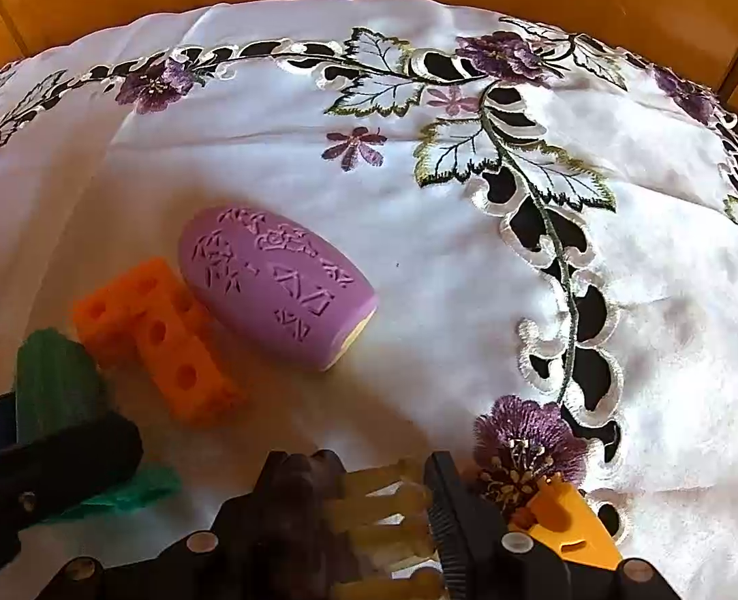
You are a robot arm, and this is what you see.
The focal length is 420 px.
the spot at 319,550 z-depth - 7.6 centimeters
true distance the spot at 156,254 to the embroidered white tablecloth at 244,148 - 6.5 centimeters
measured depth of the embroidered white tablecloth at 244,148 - 18.1 centimeters
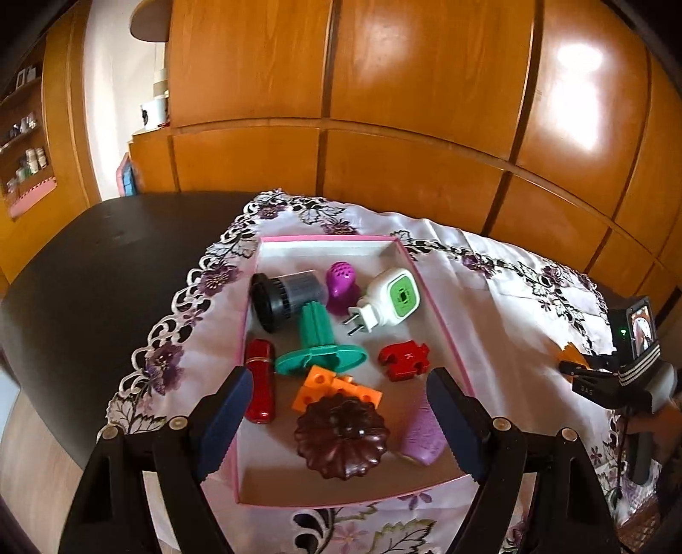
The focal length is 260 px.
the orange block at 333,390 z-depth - 19.2 centimeters
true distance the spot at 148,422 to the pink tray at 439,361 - 28.3 centimeters
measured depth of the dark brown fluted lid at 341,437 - 14.1 centimeters
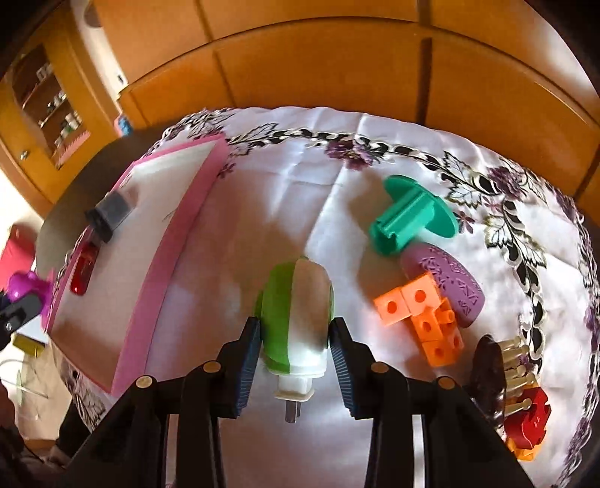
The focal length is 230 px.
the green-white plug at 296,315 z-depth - 10.8 centimeters
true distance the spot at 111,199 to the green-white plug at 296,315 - 27.4 centimeters
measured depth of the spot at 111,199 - 21.4 centimeters
